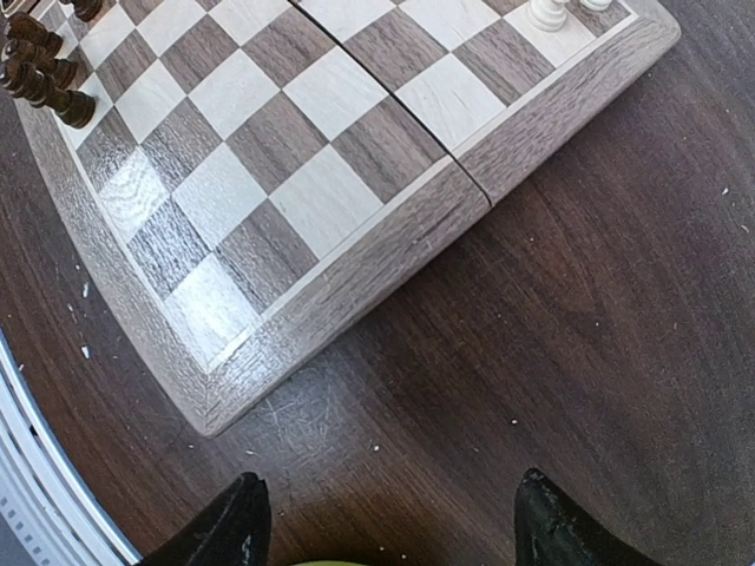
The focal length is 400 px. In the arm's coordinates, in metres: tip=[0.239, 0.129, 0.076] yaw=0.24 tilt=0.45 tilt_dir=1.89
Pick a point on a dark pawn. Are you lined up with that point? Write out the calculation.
Dark pawn: at (61, 99)
Going straight down, the gripper lands at: (395, 416)
Gap right in the image ≈ -0.143 m
Gap up in the image ≈ 0.138 m
Image right, in the arm's axes = (cos(yaw), sin(yaw)) = (cos(0.24), sin(0.24)) = (0.971, 0.238)
Image up, in the arm's axes = (-sin(yaw), cos(yaw)) = (-0.238, 0.971)
Move = gap right × image right + gap up × image up = -0.143 × (0.971, 0.238) + 0.138 × (-0.238, 0.971) = (-0.172, 0.100) m
New position = tip + move = (0.239, 0.129) + (-0.172, 0.100) = (0.067, 0.229) m
Length of the move = √((-0.172)² + 0.100²) = 0.199 m
Lined up (within 0.02 m)? 0.199 ≥ 0.02, so no
